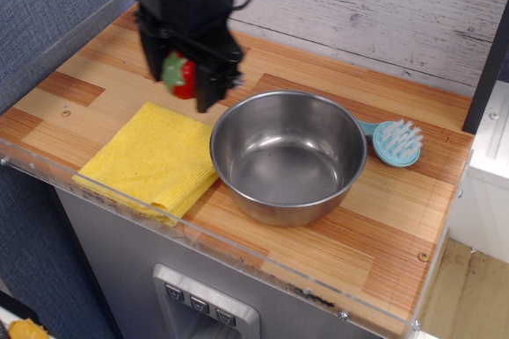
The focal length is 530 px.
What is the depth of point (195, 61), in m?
0.374
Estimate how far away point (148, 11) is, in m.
0.382
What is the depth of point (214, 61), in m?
0.357
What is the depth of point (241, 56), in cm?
34.3
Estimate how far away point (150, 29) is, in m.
0.380
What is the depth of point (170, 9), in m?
0.347
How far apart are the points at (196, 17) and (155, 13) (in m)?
0.036
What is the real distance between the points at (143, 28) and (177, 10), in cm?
4.7
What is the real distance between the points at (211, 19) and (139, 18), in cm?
6.5
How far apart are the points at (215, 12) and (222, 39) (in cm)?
2.3
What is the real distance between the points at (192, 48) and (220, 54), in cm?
3.3
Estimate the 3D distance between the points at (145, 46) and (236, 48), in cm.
8.2
